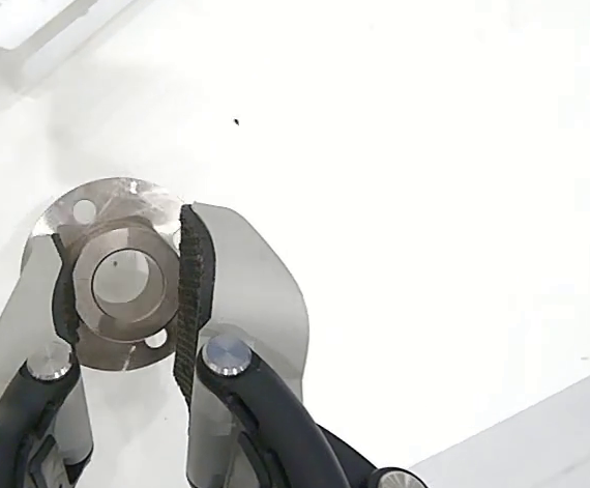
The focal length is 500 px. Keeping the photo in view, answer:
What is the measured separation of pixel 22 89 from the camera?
0.145 m

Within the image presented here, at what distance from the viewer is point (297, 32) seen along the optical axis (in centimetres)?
17.5

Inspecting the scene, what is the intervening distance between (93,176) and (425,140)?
12.2 cm

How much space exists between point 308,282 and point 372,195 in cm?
4.0

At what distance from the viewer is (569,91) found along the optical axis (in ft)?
0.718

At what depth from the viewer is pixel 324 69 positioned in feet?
0.591

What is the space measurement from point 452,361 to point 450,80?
107mm

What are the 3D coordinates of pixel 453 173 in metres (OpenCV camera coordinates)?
(0.058, -0.026, 0.202)

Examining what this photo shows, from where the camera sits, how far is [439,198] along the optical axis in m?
0.200

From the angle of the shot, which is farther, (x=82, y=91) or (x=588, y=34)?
(x=588, y=34)

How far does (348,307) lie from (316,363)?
0.077ft

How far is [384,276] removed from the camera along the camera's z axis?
7.67 inches

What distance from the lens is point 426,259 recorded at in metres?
0.201

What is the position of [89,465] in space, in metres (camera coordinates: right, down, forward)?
(-0.071, 0.077, 0.162)

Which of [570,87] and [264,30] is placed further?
[570,87]

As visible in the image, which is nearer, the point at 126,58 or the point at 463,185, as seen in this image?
the point at 126,58

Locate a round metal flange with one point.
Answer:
(114,288)

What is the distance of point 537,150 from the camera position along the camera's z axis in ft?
0.705
